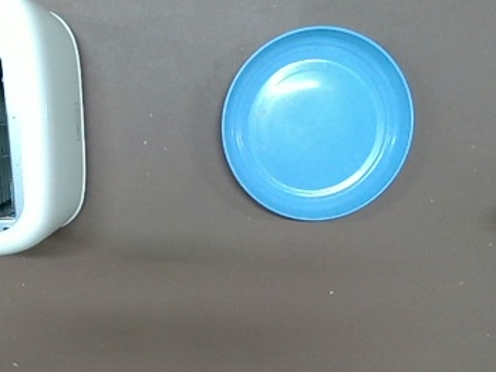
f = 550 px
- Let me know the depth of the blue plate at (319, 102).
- Its depth is about 57.9cm.
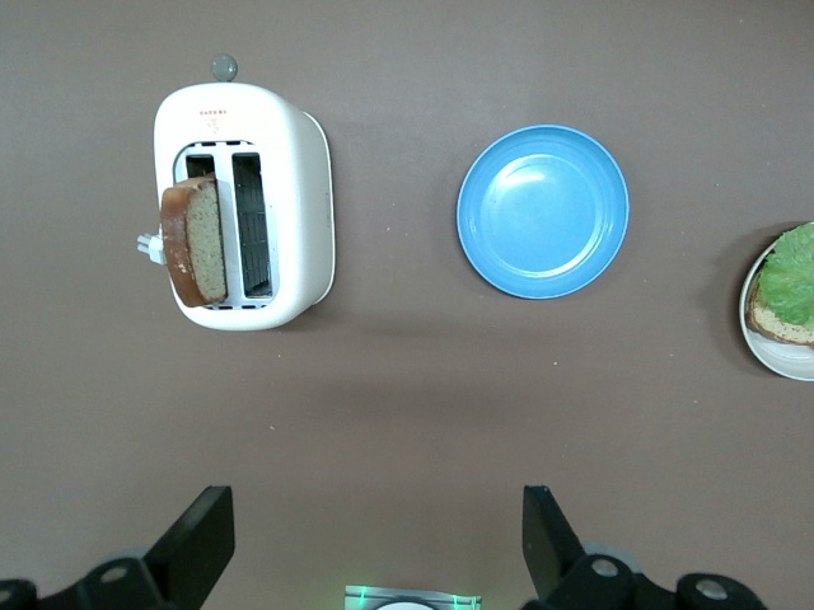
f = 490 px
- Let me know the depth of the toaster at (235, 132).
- Its depth is about 42.4cm.
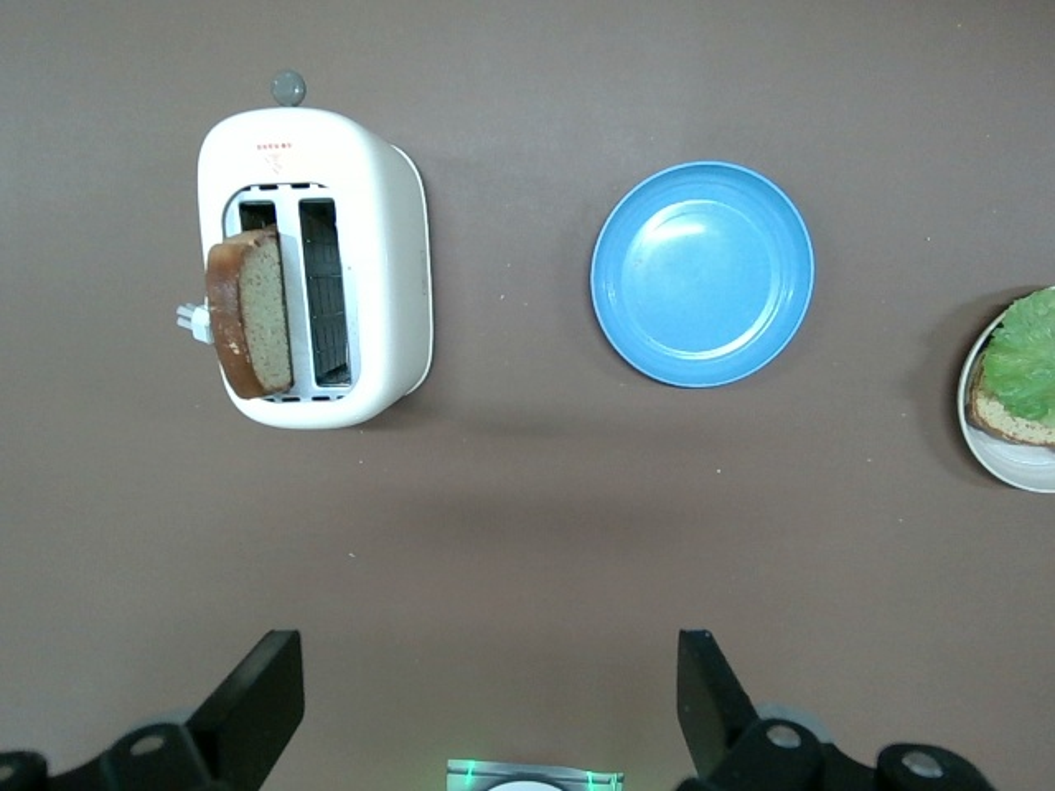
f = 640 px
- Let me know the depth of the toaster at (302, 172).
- Its depth is about 42.3cm.
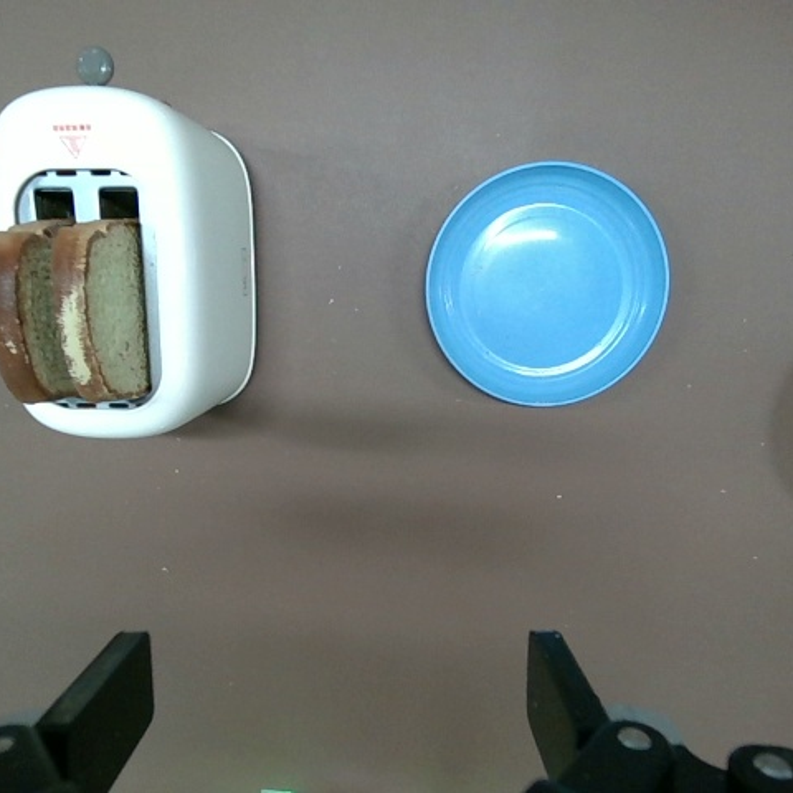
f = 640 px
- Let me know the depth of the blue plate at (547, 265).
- Its depth is about 53.7cm.
